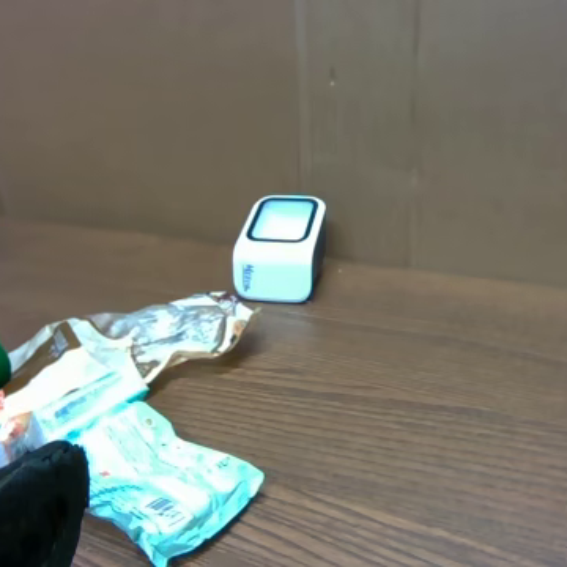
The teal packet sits 29.6 cm from the camera.
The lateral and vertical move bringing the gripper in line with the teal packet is 9.5 cm left and 16.1 cm down.
